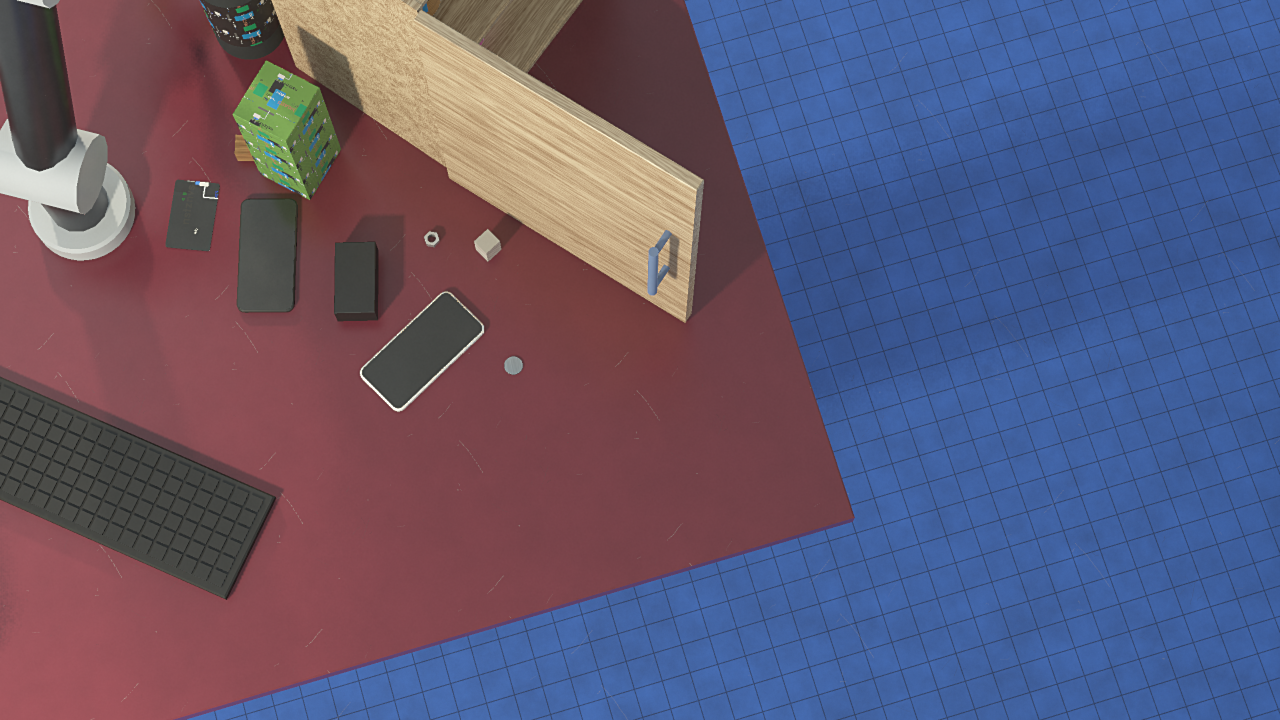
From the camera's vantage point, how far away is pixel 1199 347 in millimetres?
3525

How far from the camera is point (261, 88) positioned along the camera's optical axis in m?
2.548

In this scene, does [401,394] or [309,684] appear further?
[309,684]

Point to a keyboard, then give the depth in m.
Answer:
(126, 491), 2.618 m

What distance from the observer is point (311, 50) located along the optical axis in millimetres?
2660

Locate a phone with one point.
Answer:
(422, 351)

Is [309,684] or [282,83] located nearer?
[282,83]

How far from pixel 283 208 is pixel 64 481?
0.412 metres

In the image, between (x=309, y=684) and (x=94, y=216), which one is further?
(x=309, y=684)

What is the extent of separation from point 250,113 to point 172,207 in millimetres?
239

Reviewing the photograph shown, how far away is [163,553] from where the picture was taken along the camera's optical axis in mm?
2596

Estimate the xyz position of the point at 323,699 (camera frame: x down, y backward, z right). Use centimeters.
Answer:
(50.7, -337.8, -47.2)

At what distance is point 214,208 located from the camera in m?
2.722

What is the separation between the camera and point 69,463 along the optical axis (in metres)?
2.623

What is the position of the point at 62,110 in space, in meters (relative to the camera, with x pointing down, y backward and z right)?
(-0.270, -2.452, -0.626)

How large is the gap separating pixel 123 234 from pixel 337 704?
3.162 feet

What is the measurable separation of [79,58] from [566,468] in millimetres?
790

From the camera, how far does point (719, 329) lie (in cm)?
268.6

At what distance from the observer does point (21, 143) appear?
97.55 inches
